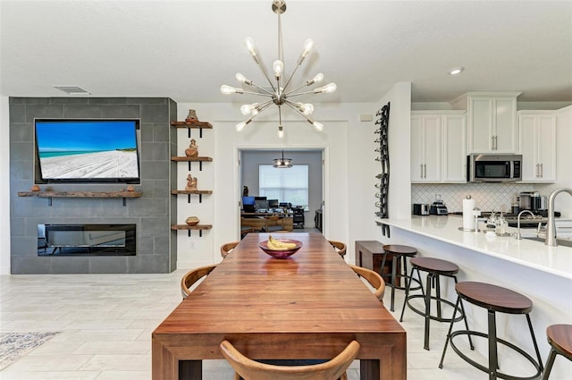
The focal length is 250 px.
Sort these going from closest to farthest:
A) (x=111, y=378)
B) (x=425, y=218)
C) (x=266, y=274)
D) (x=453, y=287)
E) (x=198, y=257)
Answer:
(x=266, y=274)
(x=111, y=378)
(x=453, y=287)
(x=425, y=218)
(x=198, y=257)

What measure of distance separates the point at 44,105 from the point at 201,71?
2.74m

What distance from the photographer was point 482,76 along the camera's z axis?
3104 mm

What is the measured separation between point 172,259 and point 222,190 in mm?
1331

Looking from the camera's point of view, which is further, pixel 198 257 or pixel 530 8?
pixel 198 257

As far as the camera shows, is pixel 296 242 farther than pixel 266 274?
Yes

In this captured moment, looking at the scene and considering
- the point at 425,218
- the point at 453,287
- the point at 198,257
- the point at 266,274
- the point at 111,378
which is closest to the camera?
the point at 266,274

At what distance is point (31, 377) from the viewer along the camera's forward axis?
5.69ft

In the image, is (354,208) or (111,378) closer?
(111,378)

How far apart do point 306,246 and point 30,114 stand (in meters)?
4.61

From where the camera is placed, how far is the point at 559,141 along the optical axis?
11.9ft

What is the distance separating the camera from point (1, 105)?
3846mm

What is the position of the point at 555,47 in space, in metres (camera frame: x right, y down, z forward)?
(2.64, -1.39, 2.47)

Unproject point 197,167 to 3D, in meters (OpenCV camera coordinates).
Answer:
(-1.46, -0.37, 4.16)

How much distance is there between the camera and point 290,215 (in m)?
7.34

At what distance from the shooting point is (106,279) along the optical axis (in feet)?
11.9

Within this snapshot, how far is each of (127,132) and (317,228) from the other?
20.7ft

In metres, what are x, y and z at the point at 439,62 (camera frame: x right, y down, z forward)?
(1.69, -1.41, 2.78)

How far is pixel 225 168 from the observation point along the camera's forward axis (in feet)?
13.9

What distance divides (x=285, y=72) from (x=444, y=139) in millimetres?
2483

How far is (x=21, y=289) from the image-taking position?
3.29 metres

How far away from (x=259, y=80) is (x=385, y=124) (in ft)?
6.22

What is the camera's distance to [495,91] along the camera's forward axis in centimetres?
355
